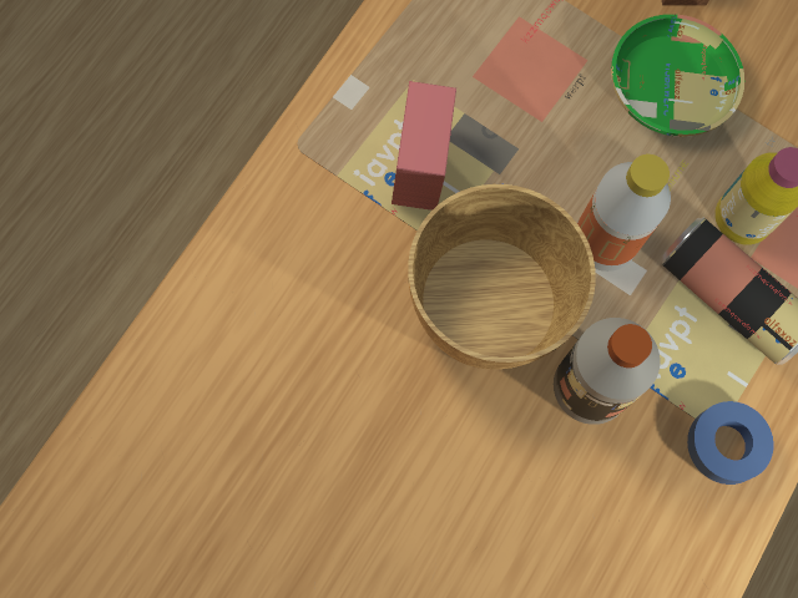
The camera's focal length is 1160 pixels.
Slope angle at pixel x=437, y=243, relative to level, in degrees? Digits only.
77
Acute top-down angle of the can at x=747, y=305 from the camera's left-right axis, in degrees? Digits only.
44
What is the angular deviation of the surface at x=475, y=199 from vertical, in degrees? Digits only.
7
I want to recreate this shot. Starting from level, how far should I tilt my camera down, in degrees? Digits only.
72
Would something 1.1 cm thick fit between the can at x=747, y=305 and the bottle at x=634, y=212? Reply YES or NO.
YES
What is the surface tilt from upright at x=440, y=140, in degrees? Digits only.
90
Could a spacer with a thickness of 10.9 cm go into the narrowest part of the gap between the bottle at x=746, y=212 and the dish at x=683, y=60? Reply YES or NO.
NO
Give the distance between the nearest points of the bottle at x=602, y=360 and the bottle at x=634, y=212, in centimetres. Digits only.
7.2
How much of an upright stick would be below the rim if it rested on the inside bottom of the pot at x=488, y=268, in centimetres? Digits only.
7.8
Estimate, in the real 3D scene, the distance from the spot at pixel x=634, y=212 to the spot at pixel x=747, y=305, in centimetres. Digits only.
13.8
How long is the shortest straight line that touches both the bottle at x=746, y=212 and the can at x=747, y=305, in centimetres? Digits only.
1.8
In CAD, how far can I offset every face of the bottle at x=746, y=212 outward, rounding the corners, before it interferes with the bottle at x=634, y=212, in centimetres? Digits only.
7.3
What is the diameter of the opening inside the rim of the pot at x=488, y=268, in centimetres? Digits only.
14.1
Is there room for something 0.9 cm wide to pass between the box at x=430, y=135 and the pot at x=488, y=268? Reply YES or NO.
YES
